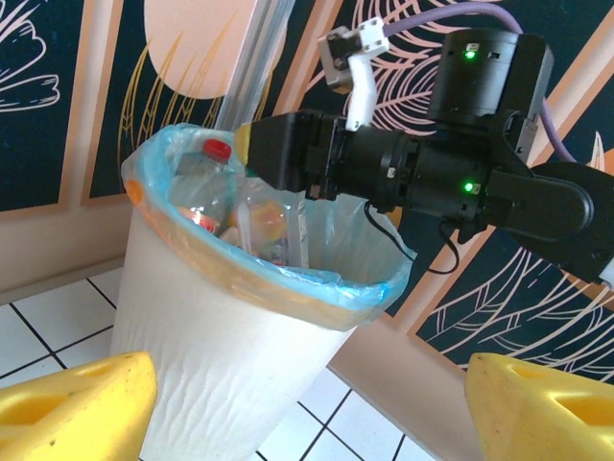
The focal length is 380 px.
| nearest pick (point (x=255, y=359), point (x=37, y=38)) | point (x=255, y=359) |
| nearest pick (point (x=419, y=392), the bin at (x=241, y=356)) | bin at (x=241, y=356) |
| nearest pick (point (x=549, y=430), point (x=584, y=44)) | point (x=549, y=430) |
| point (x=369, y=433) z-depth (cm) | 55 |
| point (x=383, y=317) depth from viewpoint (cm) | 63 |
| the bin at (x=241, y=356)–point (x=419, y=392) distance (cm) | 44 |
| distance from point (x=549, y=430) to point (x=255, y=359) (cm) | 26 |
